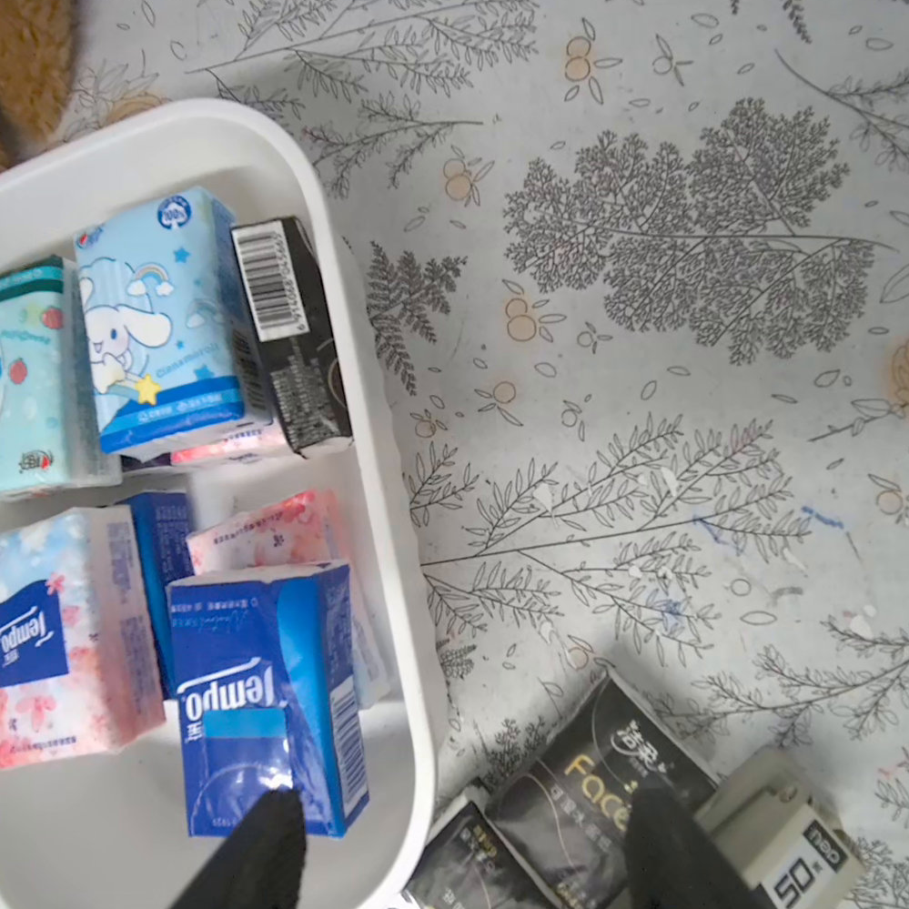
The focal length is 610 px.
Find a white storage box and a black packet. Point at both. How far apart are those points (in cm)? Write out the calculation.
White storage box: pixel (82, 847), depth ≈ 21.6 cm
Black packet: pixel (560, 813), depth ≈ 20.1 cm
Offset in the image plane ≈ 16.8 cm
Depth offset = 21.6 - 20.1 = 1.5 cm
Straight-line distance = sqrt(offset in the image plane^2 + depth offset^2) = sqrt(16.8^2 + 1.5^2) = 16.9 cm
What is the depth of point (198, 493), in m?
0.25
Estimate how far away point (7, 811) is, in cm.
20.5
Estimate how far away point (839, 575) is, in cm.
20.9
